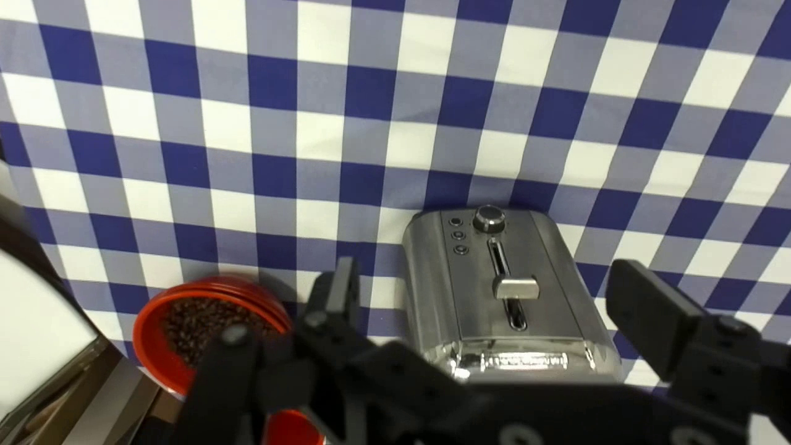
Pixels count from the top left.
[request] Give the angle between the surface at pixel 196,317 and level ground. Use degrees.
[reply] 7°.
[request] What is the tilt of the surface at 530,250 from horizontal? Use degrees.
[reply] 84°.
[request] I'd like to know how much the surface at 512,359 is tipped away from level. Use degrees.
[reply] 49°.
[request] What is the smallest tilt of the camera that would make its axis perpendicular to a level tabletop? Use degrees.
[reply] 30°.
